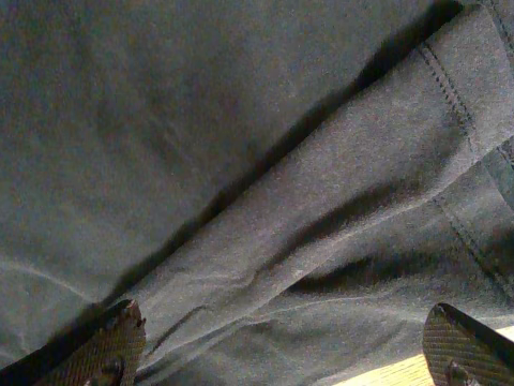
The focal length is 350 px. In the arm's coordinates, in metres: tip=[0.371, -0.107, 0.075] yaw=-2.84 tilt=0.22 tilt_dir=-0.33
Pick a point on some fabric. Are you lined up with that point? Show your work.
Fabric: pixel (290, 169)
Going straight down, the gripper lands at: (312, 221)
Error right in the image ≈ -0.010 m
Error up in the image ≈ 0.024 m
Image right, in the arm's axes = (cos(yaw), sin(yaw)) = (cos(-2.84), sin(-2.84)) = (-0.955, -0.297)
Image up, in the arm's axes = (-sin(yaw), cos(yaw)) = (0.297, -0.955)
Move = error right × image right + error up × image up = -0.010 × (-0.955, -0.297) + 0.024 × (0.297, -0.955) = (0.017, -0.020) m
Target = tip + move = (0.371, -0.107) + (0.017, -0.020) = (0.388, -0.127) m
Distance to move = √(0.017² + (-0.020)²) = 0.026 m
Lined up (within 0.02 m)? 0.026 ≥ 0.02, so no
